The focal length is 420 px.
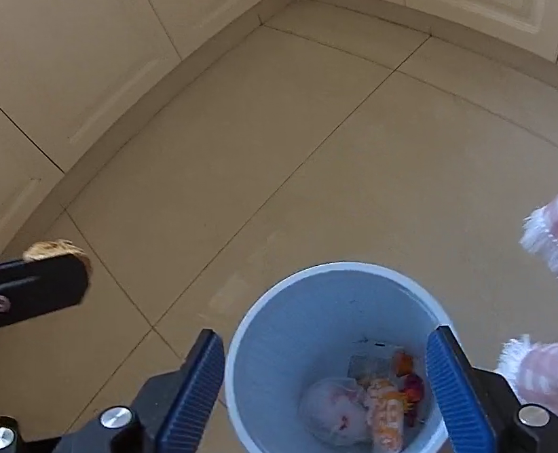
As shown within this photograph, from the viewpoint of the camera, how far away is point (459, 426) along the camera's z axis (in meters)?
0.082

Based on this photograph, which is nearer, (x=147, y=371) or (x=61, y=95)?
(x=147, y=371)

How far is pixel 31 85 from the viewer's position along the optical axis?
0.788 meters

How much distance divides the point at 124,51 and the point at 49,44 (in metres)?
0.203

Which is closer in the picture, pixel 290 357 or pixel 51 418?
pixel 290 357

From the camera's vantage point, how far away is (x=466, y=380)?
0.086 m

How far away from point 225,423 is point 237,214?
0.410m

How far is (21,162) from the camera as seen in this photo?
2.840 feet

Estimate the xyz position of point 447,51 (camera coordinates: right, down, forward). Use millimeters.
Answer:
(410, -441, 918)

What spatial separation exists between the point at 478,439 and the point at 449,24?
1.037 m

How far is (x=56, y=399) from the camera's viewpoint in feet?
2.523

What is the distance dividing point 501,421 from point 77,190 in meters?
1.138

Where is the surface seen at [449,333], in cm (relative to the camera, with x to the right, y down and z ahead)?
(4.7, 3.0, 10.7)

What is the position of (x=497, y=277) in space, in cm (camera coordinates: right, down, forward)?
(36.7, 8.6, 63.8)

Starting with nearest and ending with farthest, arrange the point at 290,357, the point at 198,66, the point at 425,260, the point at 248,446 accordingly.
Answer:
the point at 248,446
the point at 290,357
the point at 425,260
the point at 198,66

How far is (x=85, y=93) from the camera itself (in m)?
0.906

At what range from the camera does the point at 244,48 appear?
1.135 meters

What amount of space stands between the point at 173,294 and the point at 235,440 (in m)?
0.310

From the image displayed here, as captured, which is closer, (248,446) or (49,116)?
(248,446)

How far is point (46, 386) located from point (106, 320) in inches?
9.09

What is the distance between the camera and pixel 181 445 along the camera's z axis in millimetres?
85

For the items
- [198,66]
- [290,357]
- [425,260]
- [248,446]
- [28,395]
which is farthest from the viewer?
[198,66]

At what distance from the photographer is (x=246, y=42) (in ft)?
3.776
